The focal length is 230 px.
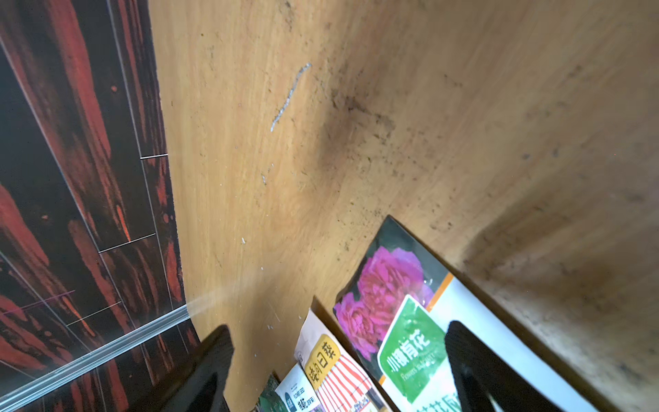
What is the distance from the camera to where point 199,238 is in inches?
18.02

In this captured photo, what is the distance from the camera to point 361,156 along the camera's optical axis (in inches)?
5.17

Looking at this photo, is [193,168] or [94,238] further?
[94,238]

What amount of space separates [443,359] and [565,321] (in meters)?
0.049

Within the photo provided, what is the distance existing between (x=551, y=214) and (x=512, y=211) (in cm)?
1.1

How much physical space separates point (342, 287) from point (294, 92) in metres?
0.134

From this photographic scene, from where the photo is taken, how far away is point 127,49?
14.66 inches

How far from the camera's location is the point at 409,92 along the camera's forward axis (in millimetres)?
104

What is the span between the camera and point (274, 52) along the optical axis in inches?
6.40

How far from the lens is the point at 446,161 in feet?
0.329

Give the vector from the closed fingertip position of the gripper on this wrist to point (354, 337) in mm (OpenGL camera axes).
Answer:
(15, -41, -76)

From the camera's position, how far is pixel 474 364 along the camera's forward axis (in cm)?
6.9

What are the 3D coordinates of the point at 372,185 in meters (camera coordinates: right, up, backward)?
(0.023, 0.010, -0.131)

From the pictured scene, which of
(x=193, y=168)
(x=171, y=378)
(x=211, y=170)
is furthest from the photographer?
(x=193, y=168)

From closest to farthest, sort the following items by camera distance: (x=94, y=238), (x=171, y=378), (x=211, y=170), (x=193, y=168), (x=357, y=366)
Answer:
(x=171, y=378)
(x=357, y=366)
(x=211, y=170)
(x=193, y=168)
(x=94, y=238)

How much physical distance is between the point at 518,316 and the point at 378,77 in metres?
0.116

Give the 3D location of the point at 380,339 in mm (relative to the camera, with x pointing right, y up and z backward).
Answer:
(31, -84, -153)

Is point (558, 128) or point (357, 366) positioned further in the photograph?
point (357, 366)

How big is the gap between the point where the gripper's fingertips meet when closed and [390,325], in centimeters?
6.3

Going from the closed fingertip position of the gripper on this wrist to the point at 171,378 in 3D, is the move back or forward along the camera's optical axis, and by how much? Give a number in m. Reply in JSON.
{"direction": "back", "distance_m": 0.029}

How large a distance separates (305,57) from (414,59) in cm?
7.4

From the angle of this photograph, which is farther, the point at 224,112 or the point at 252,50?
the point at 224,112

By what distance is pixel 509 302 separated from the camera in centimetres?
9.6

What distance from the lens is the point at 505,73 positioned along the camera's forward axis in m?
0.080

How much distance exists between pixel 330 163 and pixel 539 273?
11.3 centimetres

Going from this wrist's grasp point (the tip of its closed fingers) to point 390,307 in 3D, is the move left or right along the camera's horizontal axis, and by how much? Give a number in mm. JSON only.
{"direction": "right", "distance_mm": 34}

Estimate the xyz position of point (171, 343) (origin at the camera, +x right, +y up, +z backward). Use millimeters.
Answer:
(-604, -482, -858)
